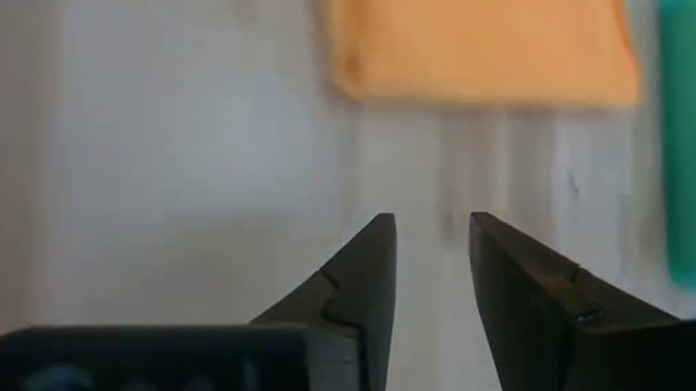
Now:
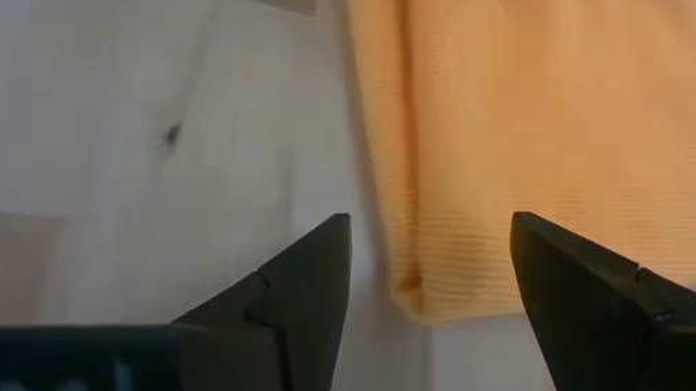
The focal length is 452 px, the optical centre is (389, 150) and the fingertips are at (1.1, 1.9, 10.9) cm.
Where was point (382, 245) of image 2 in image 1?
[328, 35]
